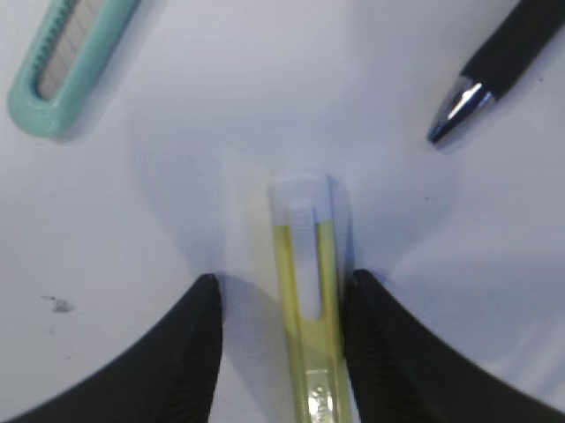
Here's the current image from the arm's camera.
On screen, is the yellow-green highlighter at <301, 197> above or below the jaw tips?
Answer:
above
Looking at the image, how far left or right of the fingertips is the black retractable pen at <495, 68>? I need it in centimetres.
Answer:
4.9 cm to the right
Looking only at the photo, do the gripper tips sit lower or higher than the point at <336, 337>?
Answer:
higher
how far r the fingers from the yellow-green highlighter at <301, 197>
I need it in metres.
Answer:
0.029 m
